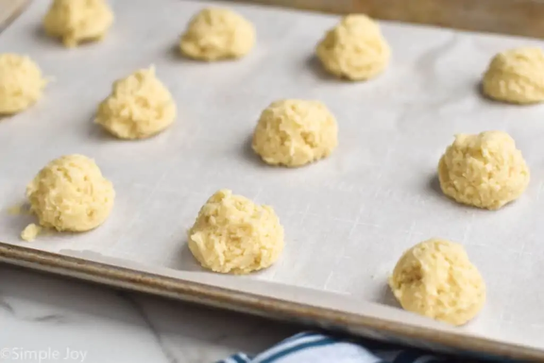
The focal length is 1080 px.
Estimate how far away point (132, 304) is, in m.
0.453
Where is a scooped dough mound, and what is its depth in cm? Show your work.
Position in the image: (235, 235)
Opposite edges: (189, 229), (282, 241)
Size in pixels = √((282 − 189)² + (241 − 229)²) = 94 px
Physical size ≈ 3.9 cm
Distance = focal length × physical size ÷ size in pixels = 1080 × 3.9 ÷ 94 = 44.8 cm
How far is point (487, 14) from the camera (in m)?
0.595
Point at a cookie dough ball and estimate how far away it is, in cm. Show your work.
Position in the image: (439, 281)
Opposite edges: (398, 262), (482, 304)
Size in pixels = √((482 − 398)² + (304 − 262)²) = 94 px
Physical size ≈ 3.7 cm
Distance = focal length × physical size ÷ size in pixels = 1080 × 3.7 ÷ 94 = 42.5 cm
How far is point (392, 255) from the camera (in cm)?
45.5
